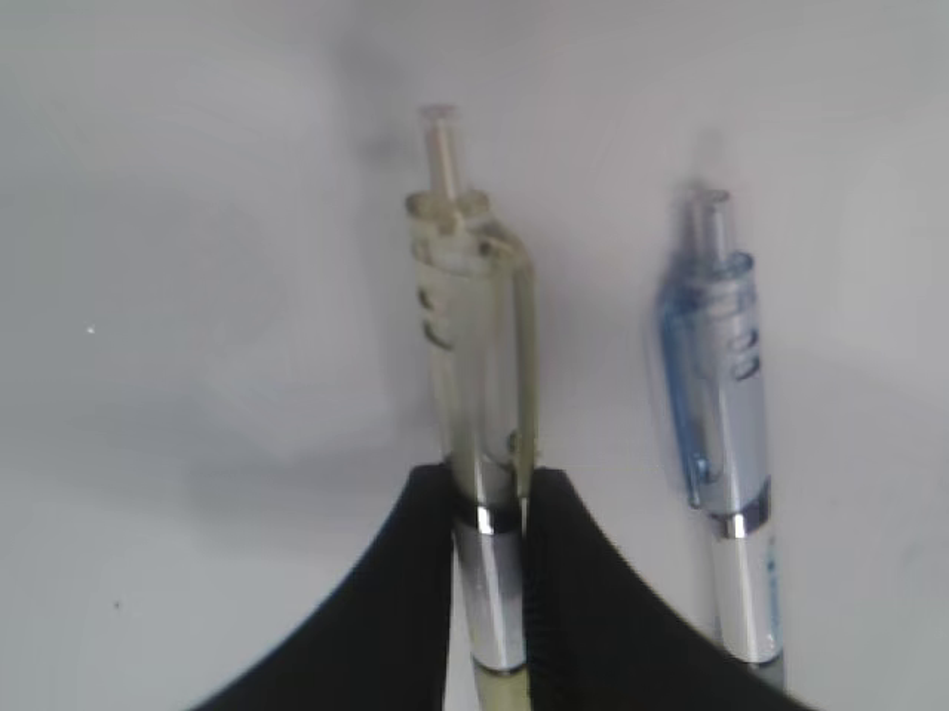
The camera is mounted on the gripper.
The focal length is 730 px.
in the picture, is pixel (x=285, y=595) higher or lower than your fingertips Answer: Lower.
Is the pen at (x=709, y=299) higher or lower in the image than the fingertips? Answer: Higher.
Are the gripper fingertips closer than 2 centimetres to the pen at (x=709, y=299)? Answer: No.
